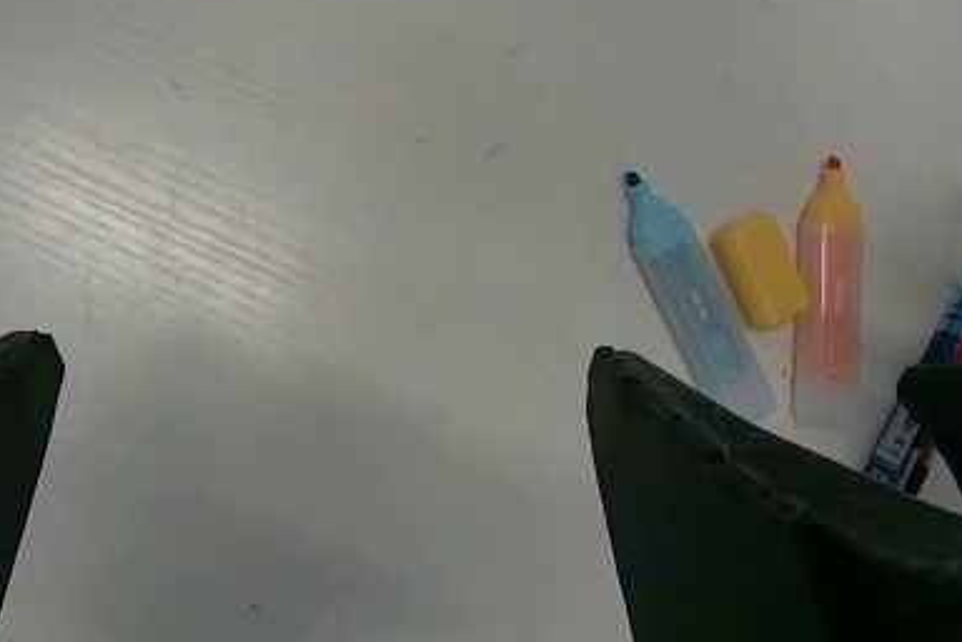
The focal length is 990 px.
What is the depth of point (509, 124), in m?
0.366
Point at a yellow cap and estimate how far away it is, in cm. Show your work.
Pixel: (752, 254)
Edges: (737, 219), (785, 321)
Apparent size = √((785 - 737)² + (321 - 219)²) = 113 px
Physical size ≈ 4.1 cm
Distance from the camera = focal length × physical size / apparent size = 990 × 4.1 / 113 = 35.9 cm
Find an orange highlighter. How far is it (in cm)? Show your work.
Pixel: (832, 219)
Edges: (824, 425), (834, 157)
Apparent size = √((834 - 824)² + (425 - 157)²) = 268 px
Physical size ≈ 10.3 cm
Distance from the camera = focal length × physical size / apparent size = 990 × 10.3 / 268 = 38.0 cm
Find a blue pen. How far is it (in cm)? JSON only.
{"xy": [893, 455], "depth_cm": 37.6}
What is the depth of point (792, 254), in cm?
37.9
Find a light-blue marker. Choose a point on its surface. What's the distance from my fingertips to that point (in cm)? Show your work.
Where the fingertips would meet: pixel (315, 362), depth ≈ 14.9 cm
Light-blue marker: pixel (692, 299), depth ≈ 36.0 cm
Forward = object depth - fingertip depth = 36.0 - 14.9 = 21.1 cm
Right of the fingertips ≈ 12.9 cm
Down from the fingertips ≈ 0.1 cm
Distance = √(forward² + right² + down²) = √(21.1² + 12.9² + 0.1²) = 24.7 cm
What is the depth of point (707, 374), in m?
0.361
